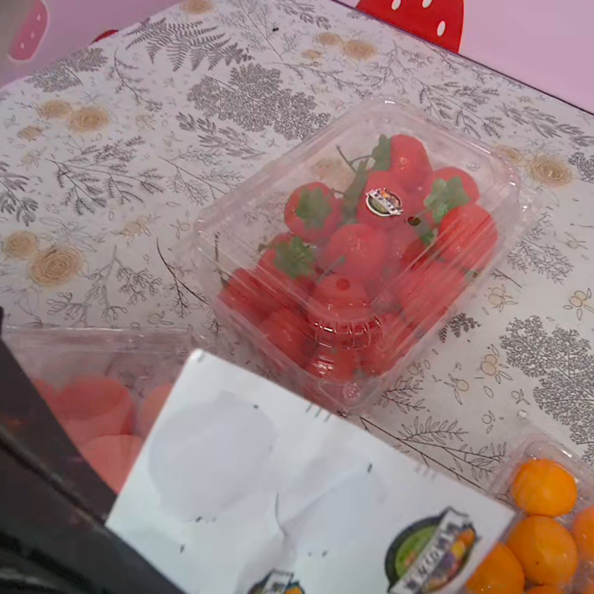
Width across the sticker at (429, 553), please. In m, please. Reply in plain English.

It measures about 0.020 m.

